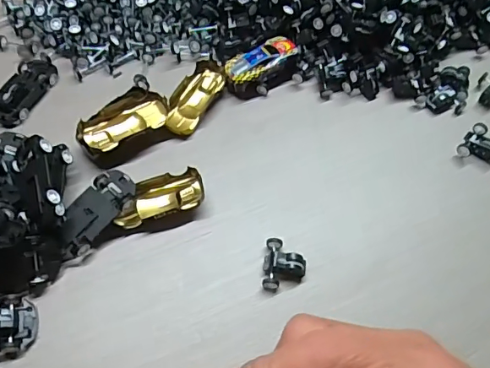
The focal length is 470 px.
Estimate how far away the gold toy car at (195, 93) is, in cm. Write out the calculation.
Opposite edges: (217, 62), (169, 130)
True span ≈ 6.5 cm
Span in the image = sqrt((217 - 169)^2 + (130 - 62)^2) = 83 px
Depth = focal length * true span / span in the image = 470 * 6.5 / 83 = 36.8 cm
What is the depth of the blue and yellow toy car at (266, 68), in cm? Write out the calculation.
Opposite edges: (227, 87), (298, 51)
True span ≈ 6.4 cm
Span in the image = sqrt((298 - 227)^2 + (87 - 51)^2) = 80 px
Depth = focal length * true span / span in the image = 470 * 6.4 / 80 = 37.6 cm
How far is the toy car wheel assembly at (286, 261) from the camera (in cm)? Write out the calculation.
Opposite edges: (275, 237), (275, 292)
True span ≈ 3.5 cm
Span in the image = 292 - 237 = 55 px
Depth = focal length * true span / span in the image = 470 * 3.5 / 55 = 29.9 cm
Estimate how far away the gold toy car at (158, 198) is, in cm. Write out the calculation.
Opposite edges: (113, 220), (204, 189)
True span ≈ 6.5 cm
Span in the image = sqrt((204 - 113)^2 + (220 - 189)^2) = 96 px
Depth = focal length * true span / span in the image = 470 * 6.5 / 96 = 31.8 cm
